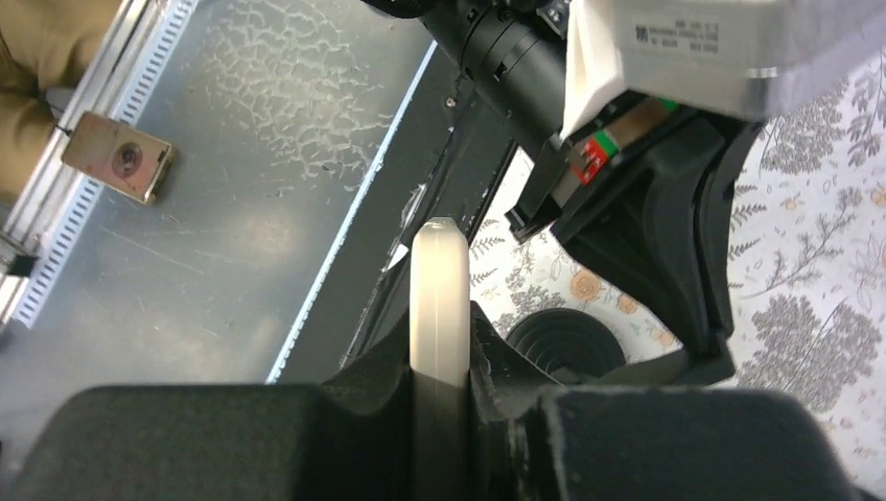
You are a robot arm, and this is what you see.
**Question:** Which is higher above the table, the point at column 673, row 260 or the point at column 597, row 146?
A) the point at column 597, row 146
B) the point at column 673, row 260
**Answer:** A

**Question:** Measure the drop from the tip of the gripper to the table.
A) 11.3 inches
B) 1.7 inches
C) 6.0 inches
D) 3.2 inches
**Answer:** A

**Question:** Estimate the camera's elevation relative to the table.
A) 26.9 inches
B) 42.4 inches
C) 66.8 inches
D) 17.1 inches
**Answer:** D

